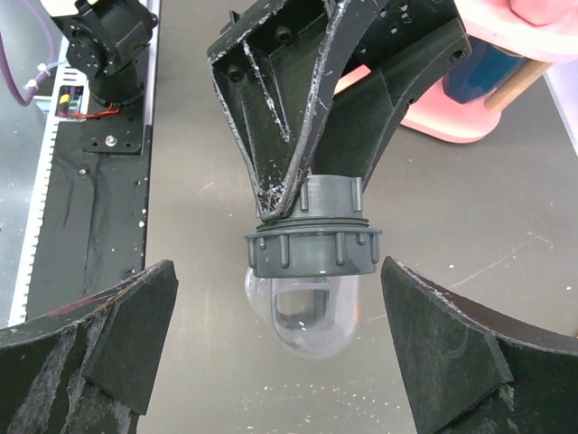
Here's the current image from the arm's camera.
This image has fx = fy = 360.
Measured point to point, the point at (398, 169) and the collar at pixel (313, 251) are 42.2 cm apart.
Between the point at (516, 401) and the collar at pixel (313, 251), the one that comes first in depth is the point at (516, 401).
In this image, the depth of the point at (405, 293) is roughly 12.1 cm.
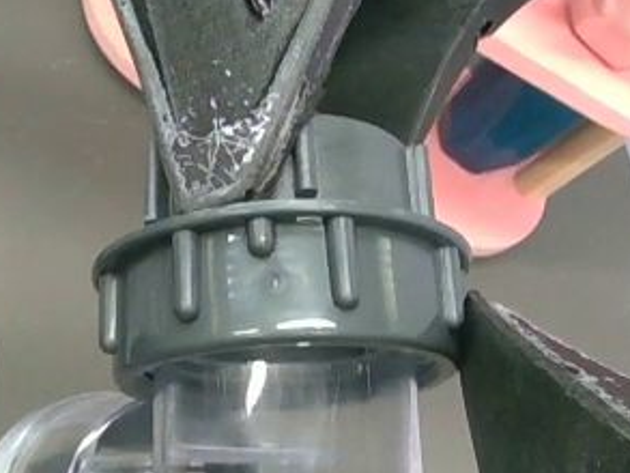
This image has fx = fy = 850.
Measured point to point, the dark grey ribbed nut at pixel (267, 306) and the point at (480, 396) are 4.0 cm apart.
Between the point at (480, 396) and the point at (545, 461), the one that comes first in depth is the point at (545, 461).
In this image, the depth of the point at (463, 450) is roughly 58.2 cm.
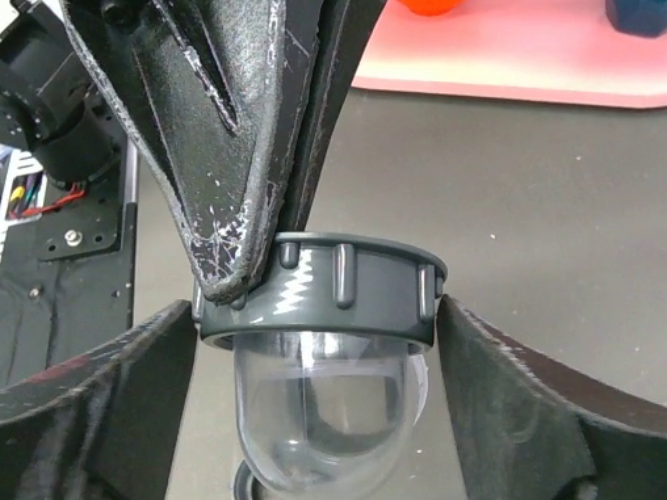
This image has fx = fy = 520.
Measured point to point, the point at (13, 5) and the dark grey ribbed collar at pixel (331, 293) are 35.6 cm apart.
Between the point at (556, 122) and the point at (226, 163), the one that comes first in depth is the point at (226, 163).
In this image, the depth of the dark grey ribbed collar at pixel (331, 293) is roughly 10.9 cm.
